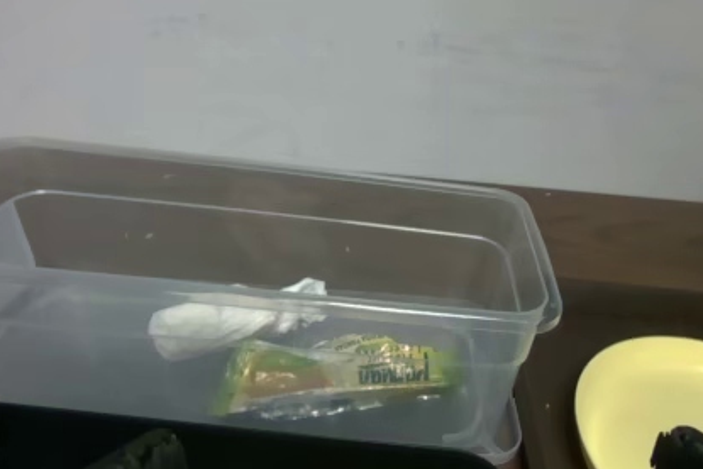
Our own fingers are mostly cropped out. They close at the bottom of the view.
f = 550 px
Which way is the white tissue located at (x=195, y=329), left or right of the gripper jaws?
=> Left
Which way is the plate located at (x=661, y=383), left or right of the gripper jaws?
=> Right
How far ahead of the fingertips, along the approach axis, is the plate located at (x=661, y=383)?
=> Roughly 21.8 centimeters
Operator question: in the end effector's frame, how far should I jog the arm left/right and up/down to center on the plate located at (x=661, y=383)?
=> 15.9 centimeters right; 15.6 centimeters down
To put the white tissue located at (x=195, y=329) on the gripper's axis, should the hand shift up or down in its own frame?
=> Down
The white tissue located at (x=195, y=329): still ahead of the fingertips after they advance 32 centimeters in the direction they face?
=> No
